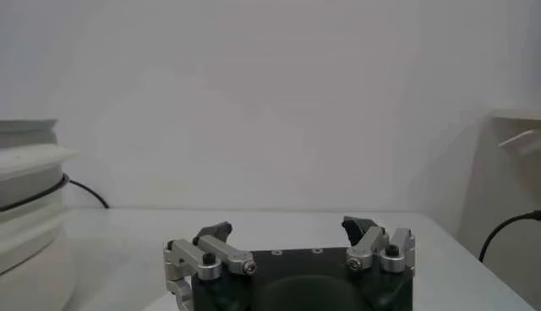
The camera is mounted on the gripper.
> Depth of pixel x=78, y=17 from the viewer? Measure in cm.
55.2
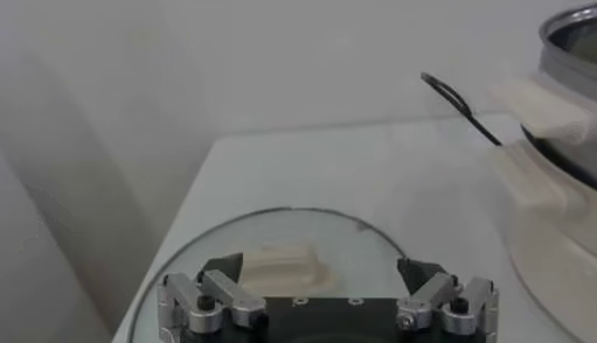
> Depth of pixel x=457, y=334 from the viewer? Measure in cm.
14.6
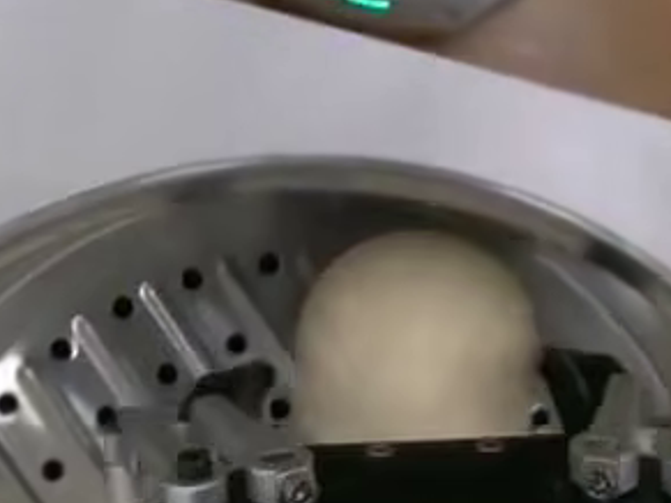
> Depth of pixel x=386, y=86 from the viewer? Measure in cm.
38.3
